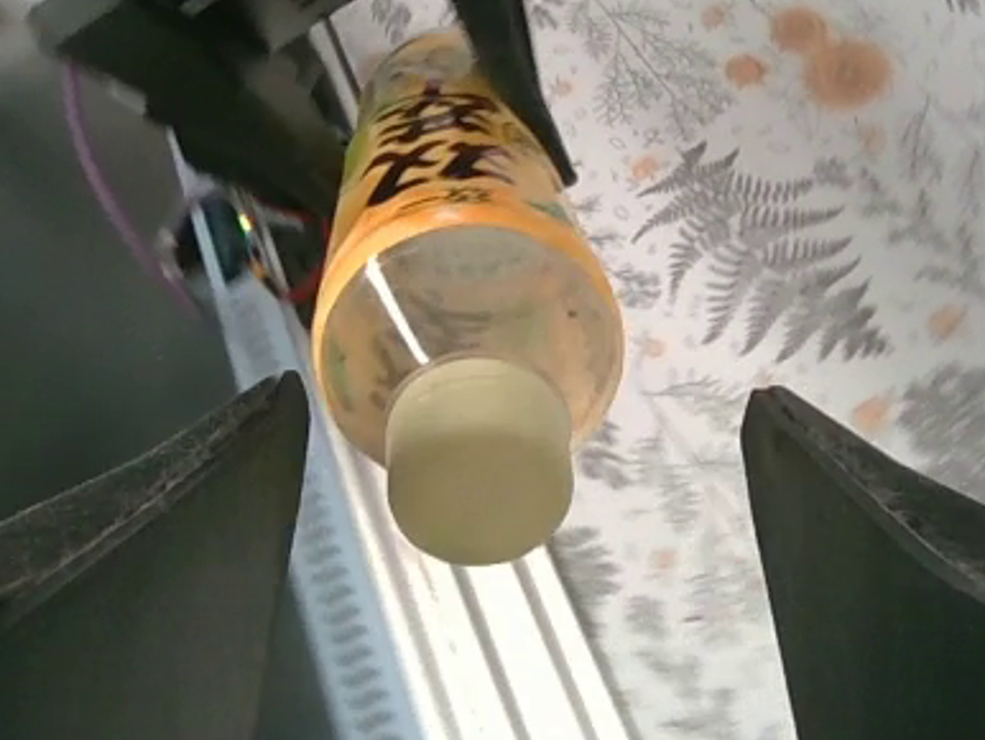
[request] need width of the cap @ column 475, row 442
Give it in millimeters.
[reply] That'd be about 29 mm.
[request] What distance is the cap @ column 475, row 442 from the camera at in millimeters?
[reply] Looks like 153 mm.
